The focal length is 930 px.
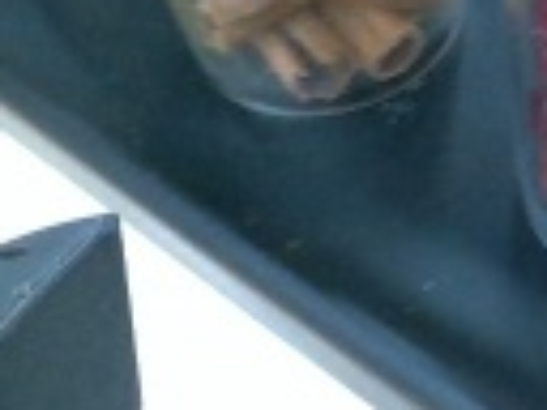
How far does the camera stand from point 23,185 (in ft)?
0.75

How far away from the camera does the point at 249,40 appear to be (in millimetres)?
196

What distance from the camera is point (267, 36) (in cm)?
19.4

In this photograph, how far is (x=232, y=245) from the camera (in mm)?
186

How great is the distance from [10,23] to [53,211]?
0.184 ft

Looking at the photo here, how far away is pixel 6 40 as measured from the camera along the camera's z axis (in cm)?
24.6

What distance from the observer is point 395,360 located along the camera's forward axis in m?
0.16

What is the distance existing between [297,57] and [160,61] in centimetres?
4.4

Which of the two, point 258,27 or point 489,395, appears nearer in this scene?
point 489,395

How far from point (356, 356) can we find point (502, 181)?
1.86 inches

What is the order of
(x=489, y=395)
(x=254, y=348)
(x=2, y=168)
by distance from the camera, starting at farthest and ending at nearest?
(x=2, y=168), (x=254, y=348), (x=489, y=395)

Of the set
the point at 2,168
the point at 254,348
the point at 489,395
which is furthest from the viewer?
the point at 2,168

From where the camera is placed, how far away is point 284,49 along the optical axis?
196 mm

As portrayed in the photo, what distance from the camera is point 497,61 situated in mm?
201

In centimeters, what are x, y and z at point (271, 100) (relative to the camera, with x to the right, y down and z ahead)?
(0.0, -2.3, 20.7)

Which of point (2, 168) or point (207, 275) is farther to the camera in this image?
point (2, 168)

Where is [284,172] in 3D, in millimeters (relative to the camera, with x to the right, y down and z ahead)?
(3, -7, 200)

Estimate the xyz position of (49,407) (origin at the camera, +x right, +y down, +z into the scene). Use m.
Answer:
(-0.018, 0.017, 0.085)

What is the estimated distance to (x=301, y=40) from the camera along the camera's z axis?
0.19 metres

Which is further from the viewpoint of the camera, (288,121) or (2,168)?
(2,168)

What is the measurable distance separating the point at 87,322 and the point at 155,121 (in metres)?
0.13

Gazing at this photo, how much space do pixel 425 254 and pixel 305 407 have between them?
3.7 centimetres
